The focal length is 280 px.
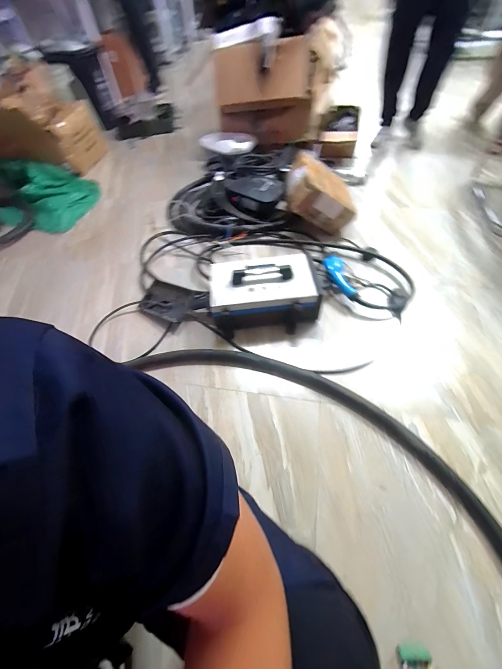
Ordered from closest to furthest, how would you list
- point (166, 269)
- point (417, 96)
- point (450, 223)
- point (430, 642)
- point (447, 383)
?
point (430, 642)
point (447, 383)
point (166, 269)
point (450, 223)
point (417, 96)

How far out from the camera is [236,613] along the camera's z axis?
225 mm

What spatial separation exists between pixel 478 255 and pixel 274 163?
1223 millimetres

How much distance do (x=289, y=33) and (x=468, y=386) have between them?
217.1 centimetres

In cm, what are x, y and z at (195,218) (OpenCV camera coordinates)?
(-32.5, -67.4, 161.9)

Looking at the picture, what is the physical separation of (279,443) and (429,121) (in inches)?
103.39

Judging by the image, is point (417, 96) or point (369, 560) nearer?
point (369, 560)

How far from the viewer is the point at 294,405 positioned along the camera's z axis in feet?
3.106

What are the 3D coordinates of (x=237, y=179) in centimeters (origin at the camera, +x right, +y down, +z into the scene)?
(-7.8, -90.1, 161.6)

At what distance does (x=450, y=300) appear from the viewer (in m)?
1.214

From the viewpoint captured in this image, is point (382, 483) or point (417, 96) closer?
point (382, 483)

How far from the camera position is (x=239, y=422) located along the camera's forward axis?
92.4 centimetres

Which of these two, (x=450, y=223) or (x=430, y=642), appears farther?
(x=450, y=223)

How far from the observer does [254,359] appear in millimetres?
1038

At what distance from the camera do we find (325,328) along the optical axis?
1.130 meters

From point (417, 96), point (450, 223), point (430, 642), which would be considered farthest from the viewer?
point (417, 96)

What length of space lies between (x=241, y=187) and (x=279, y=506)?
60.87 inches

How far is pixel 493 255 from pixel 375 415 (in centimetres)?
112.6

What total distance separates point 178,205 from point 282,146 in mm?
888

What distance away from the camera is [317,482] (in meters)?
0.811

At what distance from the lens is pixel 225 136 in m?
1.975

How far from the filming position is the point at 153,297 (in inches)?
50.74

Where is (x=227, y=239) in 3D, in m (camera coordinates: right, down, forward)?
(-0.122, -0.505, 1.475)
